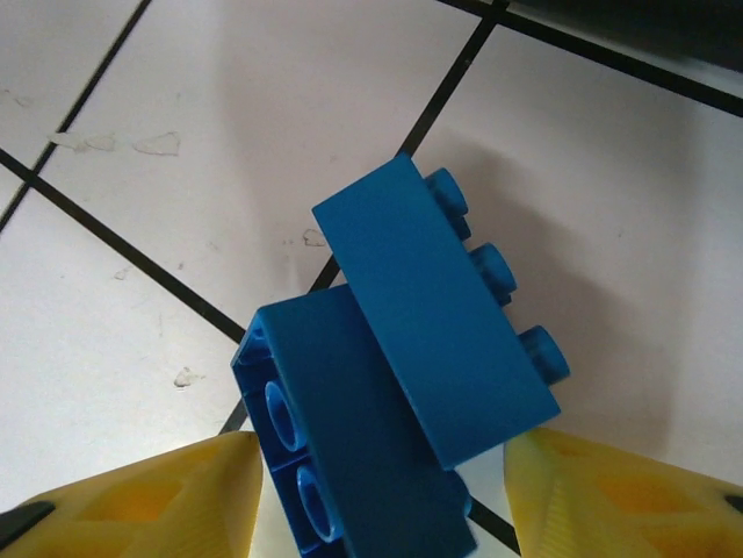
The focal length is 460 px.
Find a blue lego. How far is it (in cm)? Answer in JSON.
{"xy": [473, 378], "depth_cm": 6.9}
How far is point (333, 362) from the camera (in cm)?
7.3
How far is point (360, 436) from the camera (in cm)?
7.1
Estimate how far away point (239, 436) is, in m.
0.09
